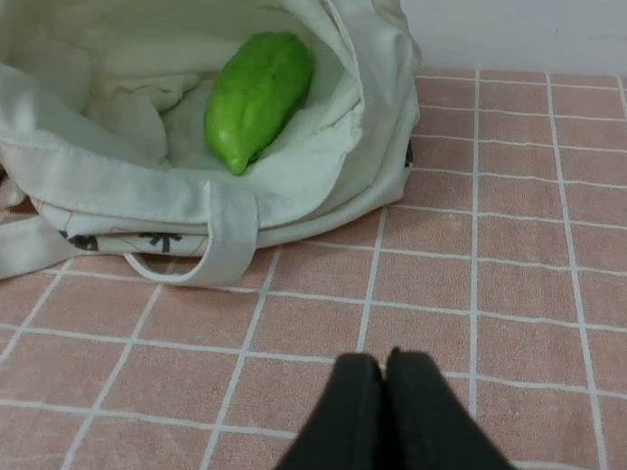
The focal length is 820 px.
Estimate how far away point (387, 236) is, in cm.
38.3
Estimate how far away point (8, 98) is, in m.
0.322
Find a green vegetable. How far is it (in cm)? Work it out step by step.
Pixel: (265, 79)
Edge pixels: (221, 74), (287, 120)
Apparent size = √((287 − 221)² + (120 − 74)²) = 80 px
True size ≈ 4.1 cm
Distance = focal length × true size ÷ apparent size = 820 × 4.1 ÷ 80 = 42.0 cm
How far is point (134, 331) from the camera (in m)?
0.325
